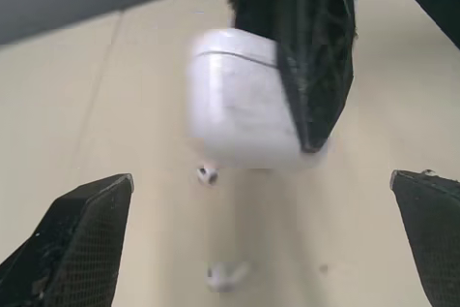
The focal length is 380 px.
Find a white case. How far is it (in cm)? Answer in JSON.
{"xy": [241, 110], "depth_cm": 10.6}
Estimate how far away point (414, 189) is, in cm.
9.0
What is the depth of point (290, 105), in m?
0.110
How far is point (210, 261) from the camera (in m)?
0.263
